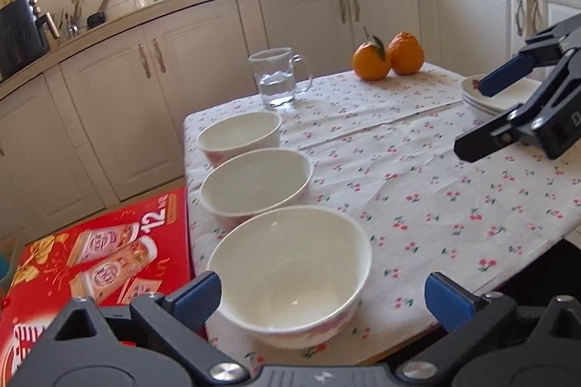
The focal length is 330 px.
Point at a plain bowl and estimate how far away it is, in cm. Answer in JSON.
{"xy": [237, 135], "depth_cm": 42.5}
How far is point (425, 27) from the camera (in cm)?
135.7
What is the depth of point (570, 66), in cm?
13.3
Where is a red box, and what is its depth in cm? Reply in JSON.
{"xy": [122, 254], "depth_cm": 34.9}
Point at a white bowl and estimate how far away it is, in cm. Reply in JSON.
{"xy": [294, 268], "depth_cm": 25.2}
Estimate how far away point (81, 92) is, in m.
0.959
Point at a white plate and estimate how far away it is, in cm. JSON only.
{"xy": [523, 89], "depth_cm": 45.7}
